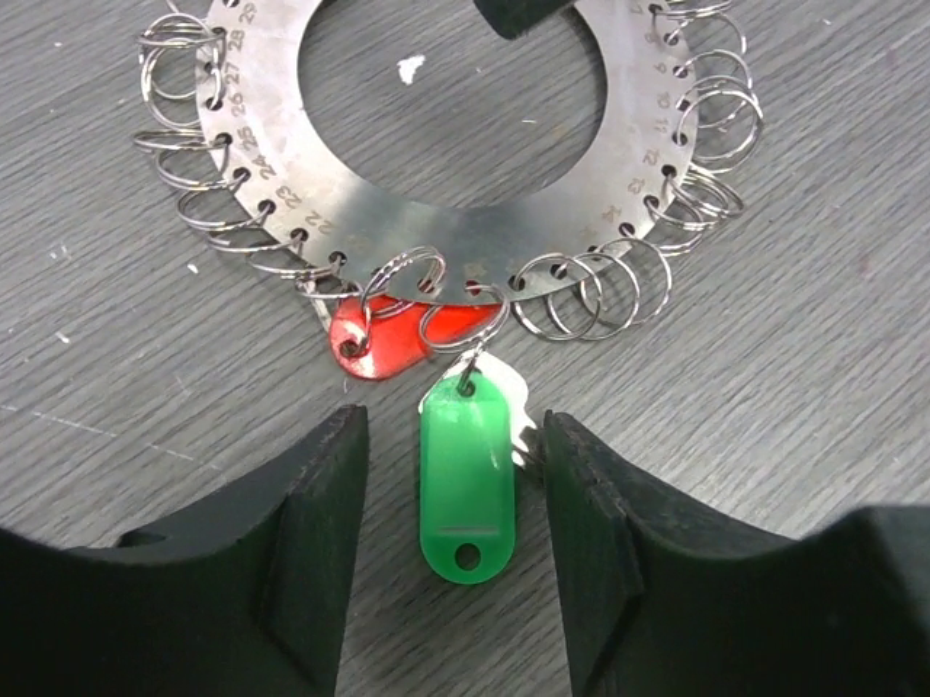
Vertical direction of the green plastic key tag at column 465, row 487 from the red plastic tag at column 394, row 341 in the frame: down
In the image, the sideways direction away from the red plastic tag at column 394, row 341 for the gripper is right.
